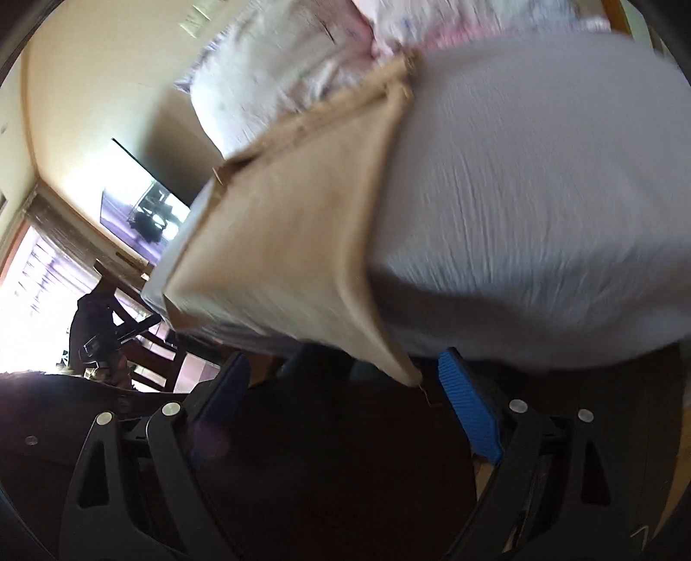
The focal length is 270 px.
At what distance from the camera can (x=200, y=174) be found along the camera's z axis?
940mm

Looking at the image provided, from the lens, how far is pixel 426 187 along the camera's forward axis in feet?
0.499

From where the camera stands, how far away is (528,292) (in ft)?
0.375

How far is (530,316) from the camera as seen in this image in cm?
12.7

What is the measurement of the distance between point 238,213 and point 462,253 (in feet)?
0.946

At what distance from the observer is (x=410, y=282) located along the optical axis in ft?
0.495

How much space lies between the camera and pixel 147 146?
2.612 ft

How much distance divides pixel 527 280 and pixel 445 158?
0.318 feet

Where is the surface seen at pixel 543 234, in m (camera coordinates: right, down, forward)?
(0.092, -0.021, 0.095)

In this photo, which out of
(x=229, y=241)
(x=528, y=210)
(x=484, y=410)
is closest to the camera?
(x=484, y=410)

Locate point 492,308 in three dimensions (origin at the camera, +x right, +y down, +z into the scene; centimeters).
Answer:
(8.7, 1.7, 13.8)

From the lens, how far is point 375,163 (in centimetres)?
17.9

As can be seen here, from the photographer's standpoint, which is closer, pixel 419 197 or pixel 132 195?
pixel 419 197

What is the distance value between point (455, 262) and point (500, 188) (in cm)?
5.0

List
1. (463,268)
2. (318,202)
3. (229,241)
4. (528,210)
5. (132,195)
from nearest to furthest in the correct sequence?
(528,210) → (463,268) → (318,202) → (229,241) → (132,195)

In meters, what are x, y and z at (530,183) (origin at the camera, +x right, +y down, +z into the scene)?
(0.099, -0.051, 0.107)

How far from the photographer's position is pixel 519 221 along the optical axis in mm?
106

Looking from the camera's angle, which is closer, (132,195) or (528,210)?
(528,210)

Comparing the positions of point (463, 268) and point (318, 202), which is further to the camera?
point (318, 202)

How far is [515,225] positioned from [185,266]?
43.2 centimetres

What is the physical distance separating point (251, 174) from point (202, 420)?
1.320ft

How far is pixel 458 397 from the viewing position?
95 mm

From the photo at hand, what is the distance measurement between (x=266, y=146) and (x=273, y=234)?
0.282m
